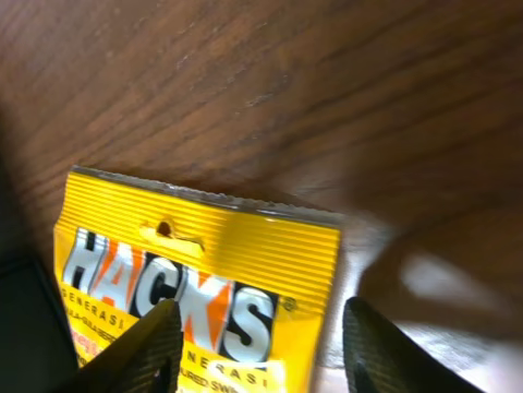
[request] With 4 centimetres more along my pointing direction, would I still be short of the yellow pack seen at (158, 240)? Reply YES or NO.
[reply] NO
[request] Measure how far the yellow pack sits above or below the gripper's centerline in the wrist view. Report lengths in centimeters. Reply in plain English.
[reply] The up/down offset of the yellow pack from the tool axis, in the tool frame, is 1.0 centimetres up.
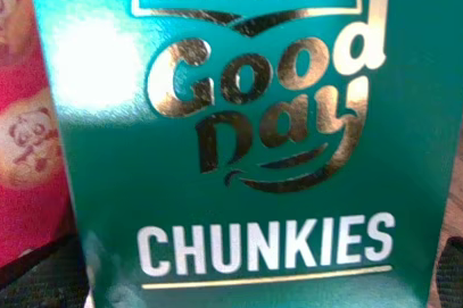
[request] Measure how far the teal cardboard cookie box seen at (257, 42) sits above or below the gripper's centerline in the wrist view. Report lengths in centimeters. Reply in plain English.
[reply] The up/down offset of the teal cardboard cookie box from the tool axis, in the tool frame, is 5.6 centimetres up.
